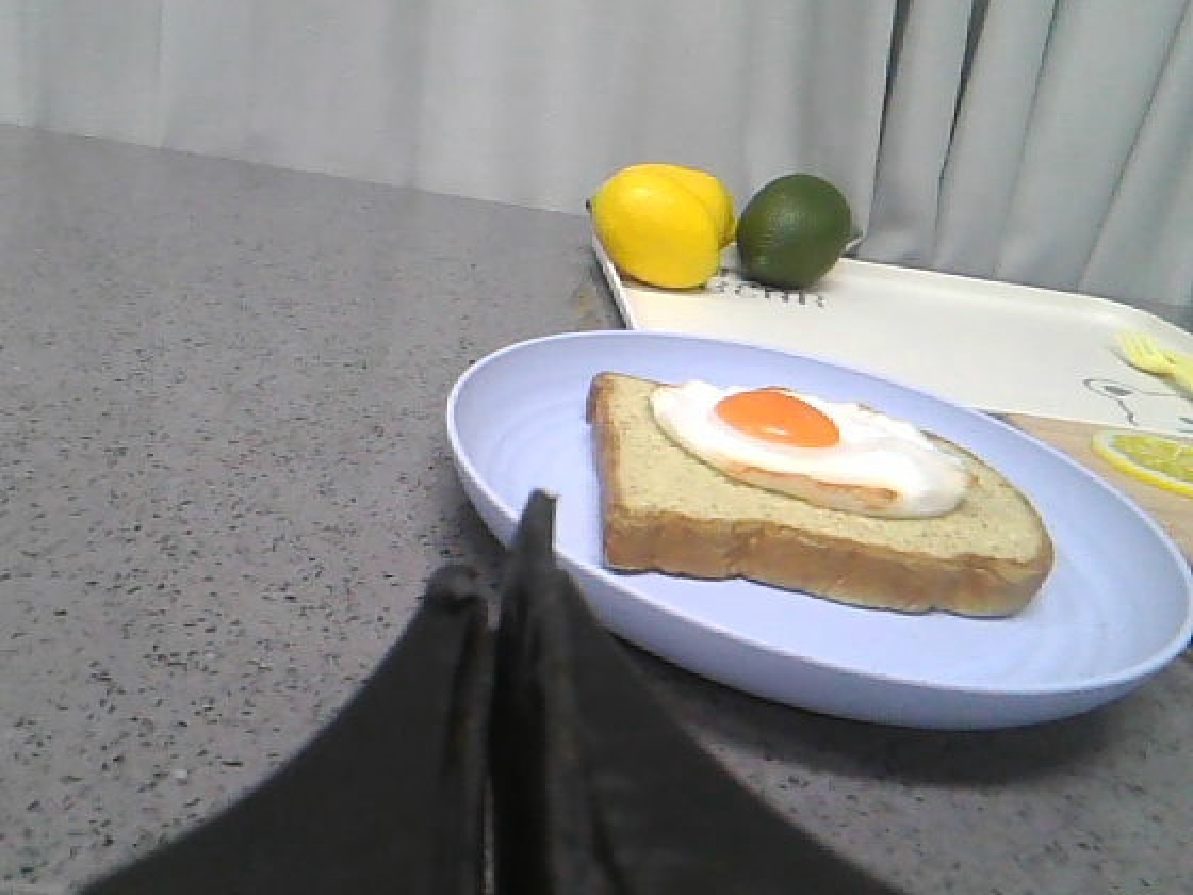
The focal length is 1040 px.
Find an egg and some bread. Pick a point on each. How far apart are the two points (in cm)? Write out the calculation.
Egg: pixel (848, 457), depth: about 33.1 cm
Bread: pixel (674, 516), depth: about 29.9 cm
Difference across the image: about 6.2 cm
Depth difference = 33.1 - 29.9 = 3.2 cm
Distance = sqrt(difference across the image^2 + depth difference^2) = sqrt(6.2^2 + 3.2^2) = 7.0 cm
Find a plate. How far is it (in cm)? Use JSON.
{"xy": [1110, 621], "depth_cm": 30.5}
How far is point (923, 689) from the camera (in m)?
0.229
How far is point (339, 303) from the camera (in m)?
0.501
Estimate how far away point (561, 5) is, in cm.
72.7
